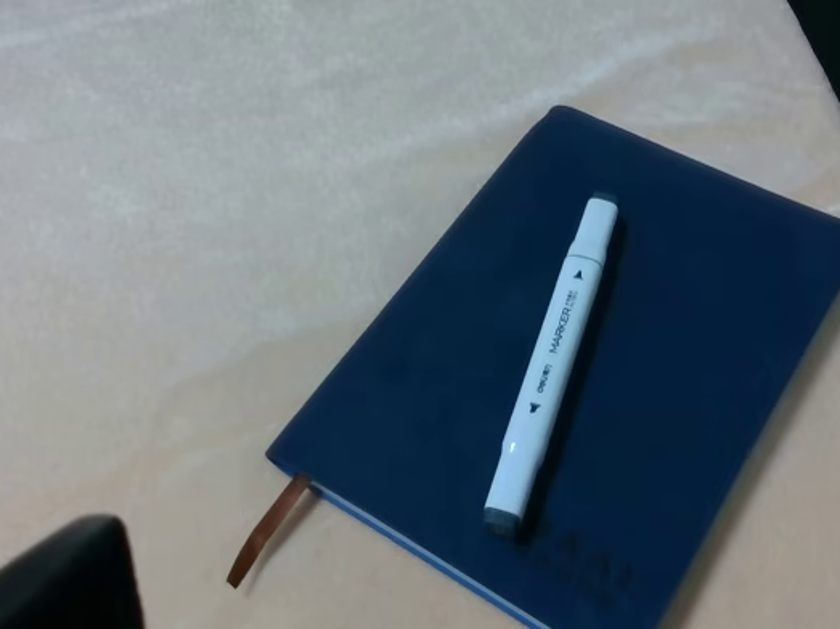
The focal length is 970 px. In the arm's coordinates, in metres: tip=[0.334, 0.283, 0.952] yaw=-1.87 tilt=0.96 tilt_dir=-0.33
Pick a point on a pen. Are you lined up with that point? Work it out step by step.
Pen: pixel (553, 360)
Spot straight below the gripper: below the image
Offset right in the image ≈ 0.024 m
Offset up in the image ≈ 0.143 m
Image right, in the arm's axes = (cos(yaw), sin(yaw)) = (cos(-1.87), sin(-1.87)) = (-0.295, -0.956)
Image up, in the arm's axes = (-sin(yaw), cos(yaw)) = (0.956, -0.295)
Move = offset right × image right + offset up × image up = 0.024 × (-0.295, -0.956) + 0.143 × (0.956, -0.295) = (0.130, -0.065) m
New position = tip + move = (0.334, 0.283) + (0.130, -0.065) = (0.464, 0.218) m
Distance to move = √(0.130² + (-0.065)²) = 0.145 m
Lined up (within 0.02 m)? 0.145 ≥ 0.02, so no
